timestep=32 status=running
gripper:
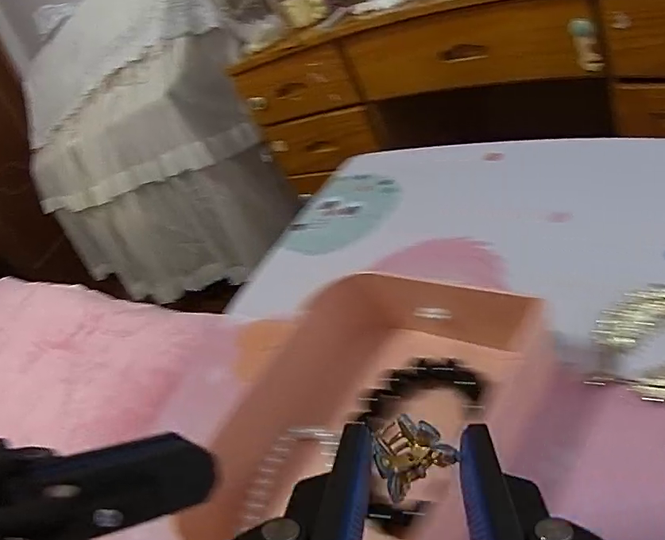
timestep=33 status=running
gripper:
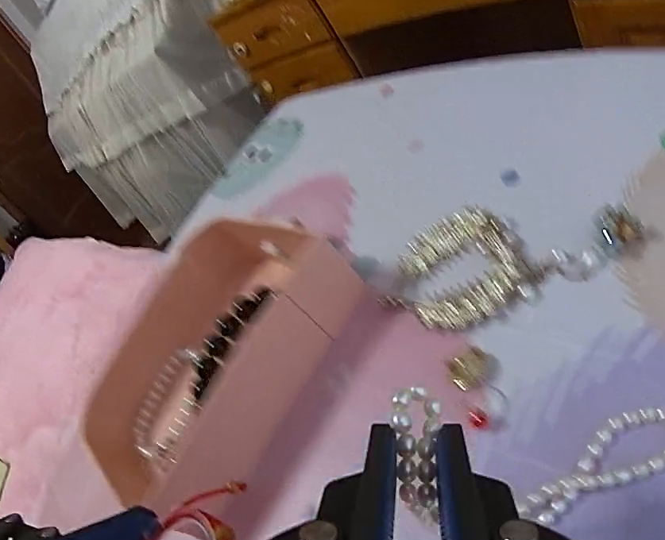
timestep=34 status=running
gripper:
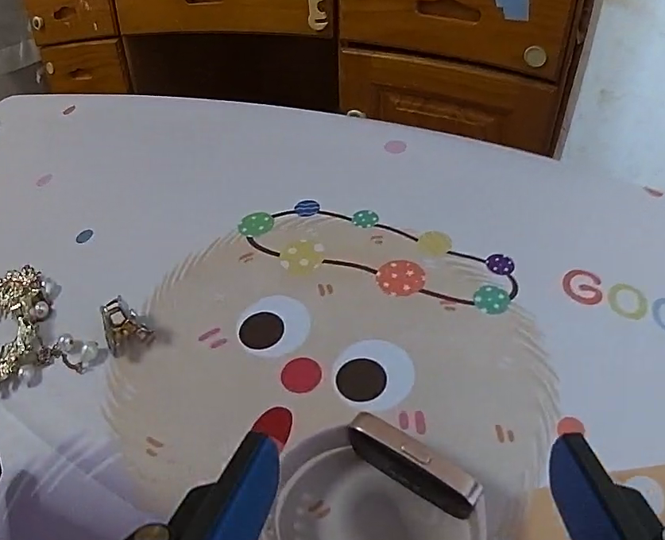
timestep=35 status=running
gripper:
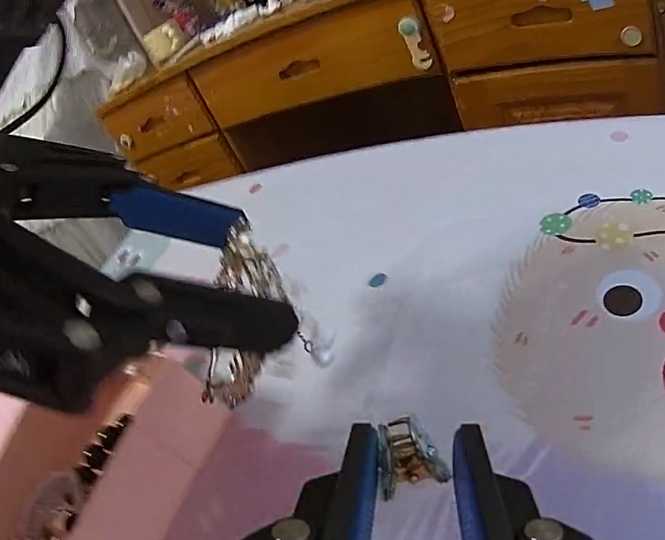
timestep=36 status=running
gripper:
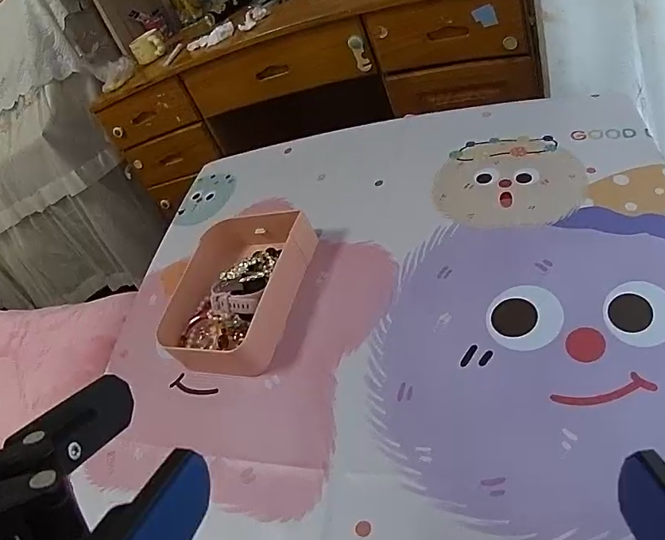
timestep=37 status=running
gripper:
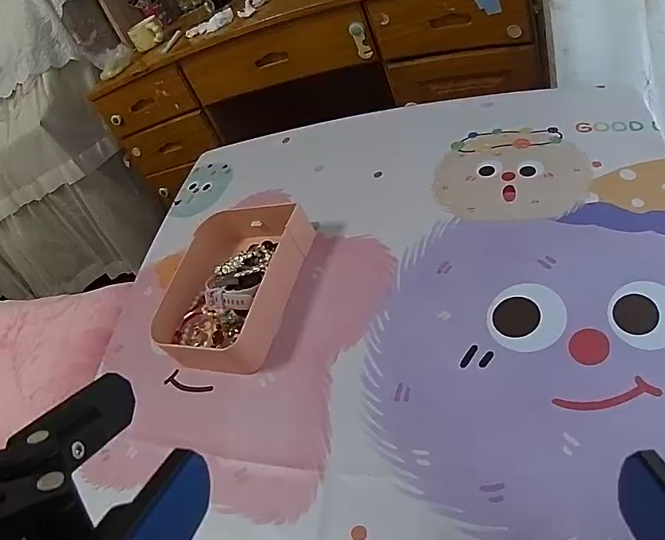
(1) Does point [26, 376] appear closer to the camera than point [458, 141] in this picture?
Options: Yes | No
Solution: No
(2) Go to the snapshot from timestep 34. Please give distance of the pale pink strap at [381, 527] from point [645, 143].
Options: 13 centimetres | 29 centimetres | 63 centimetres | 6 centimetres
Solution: 29 centimetres
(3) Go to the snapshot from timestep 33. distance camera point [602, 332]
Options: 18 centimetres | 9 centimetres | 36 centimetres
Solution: 18 centimetres
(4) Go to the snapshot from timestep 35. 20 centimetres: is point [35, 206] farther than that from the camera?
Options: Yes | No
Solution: No
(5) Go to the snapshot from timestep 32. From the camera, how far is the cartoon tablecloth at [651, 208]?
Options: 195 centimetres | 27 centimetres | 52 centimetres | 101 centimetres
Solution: 27 centimetres
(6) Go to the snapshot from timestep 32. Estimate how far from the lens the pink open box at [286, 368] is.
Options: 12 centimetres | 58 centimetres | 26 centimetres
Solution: 26 centimetres
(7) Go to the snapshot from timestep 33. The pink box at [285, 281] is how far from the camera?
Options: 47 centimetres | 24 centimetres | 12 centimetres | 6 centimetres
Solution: 24 centimetres
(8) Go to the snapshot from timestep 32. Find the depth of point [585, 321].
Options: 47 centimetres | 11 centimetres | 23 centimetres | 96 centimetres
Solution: 23 centimetres
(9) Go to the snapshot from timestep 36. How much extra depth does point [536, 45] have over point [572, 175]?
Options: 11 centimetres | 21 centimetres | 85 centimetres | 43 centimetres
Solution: 43 centimetres
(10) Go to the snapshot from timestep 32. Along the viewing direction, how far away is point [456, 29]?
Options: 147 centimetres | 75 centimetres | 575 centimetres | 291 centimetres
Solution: 75 centimetres
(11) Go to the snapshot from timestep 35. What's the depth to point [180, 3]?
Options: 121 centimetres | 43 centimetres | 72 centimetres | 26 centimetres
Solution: 121 centimetres
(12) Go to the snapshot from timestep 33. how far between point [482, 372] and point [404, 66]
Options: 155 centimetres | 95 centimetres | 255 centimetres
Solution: 95 centimetres
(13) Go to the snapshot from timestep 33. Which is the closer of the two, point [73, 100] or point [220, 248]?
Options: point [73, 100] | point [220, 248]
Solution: point [220, 248]
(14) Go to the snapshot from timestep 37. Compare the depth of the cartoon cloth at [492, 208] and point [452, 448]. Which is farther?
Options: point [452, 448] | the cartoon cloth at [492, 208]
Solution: the cartoon cloth at [492, 208]
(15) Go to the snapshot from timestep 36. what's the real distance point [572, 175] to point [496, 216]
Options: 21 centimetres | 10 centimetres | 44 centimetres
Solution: 10 centimetres
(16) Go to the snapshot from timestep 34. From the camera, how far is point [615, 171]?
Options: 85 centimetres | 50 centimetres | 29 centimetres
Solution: 29 centimetres
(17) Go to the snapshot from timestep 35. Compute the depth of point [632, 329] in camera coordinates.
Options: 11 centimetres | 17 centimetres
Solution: 17 centimetres
